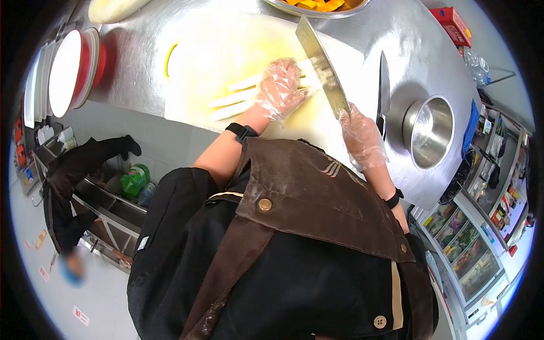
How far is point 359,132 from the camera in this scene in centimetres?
26.0

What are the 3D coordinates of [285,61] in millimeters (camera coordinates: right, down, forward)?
(23, -237, 303)

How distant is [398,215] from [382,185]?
0.079 m

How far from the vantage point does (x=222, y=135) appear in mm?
310

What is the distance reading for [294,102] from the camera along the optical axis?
0.342 m

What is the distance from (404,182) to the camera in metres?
0.592

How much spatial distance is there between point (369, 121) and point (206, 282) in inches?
12.54

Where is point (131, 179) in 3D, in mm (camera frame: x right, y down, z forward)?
(-1287, 31, 1159)

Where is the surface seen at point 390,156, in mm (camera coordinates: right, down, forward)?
(417, -68, 522)

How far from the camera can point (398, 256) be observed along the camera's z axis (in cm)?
14.6

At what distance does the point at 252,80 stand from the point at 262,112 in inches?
3.93

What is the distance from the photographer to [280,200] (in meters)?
0.168

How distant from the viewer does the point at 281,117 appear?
0.348m

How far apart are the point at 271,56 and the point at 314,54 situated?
0.102 metres

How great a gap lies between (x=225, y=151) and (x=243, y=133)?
5.0cm

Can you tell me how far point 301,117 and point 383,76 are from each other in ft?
0.949

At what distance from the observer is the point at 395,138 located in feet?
1.580

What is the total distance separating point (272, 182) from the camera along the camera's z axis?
0.183m
